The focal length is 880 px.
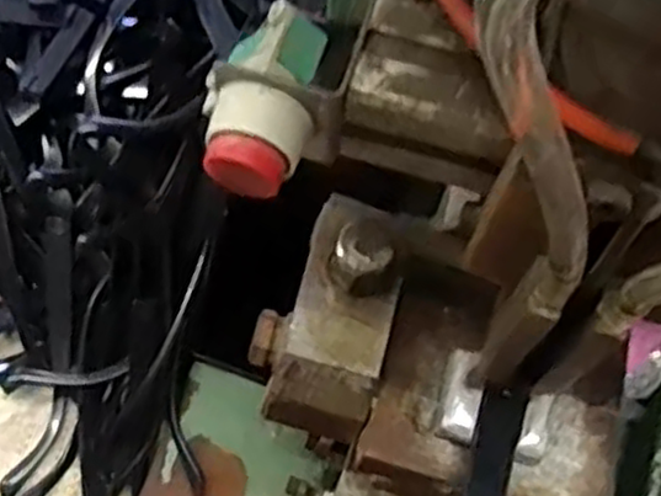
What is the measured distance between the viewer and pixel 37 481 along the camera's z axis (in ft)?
1.416

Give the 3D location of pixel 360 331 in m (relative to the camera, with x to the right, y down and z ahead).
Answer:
(0.009, 0.027, 0.277)

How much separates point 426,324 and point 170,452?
0.186 meters

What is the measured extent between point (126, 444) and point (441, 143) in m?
0.283

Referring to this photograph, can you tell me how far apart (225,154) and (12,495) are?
11.59 inches

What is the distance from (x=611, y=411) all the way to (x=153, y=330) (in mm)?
233

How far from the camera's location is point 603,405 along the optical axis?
0.955 feet

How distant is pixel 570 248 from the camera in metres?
0.196

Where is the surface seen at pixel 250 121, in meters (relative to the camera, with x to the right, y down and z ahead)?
(-0.019, -0.029, 0.210)

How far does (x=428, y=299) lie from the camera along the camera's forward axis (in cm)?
29.7

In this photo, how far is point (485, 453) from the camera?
0.259 m

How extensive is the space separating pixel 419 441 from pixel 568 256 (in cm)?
9.7

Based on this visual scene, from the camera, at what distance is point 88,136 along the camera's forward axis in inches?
16.33

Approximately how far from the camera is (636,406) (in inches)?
17.22

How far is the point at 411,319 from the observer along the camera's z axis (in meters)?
0.292

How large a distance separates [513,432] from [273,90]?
129 mm

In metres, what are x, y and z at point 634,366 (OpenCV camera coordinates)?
(0.144, 0.057, 0.421)

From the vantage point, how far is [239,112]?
211 mm
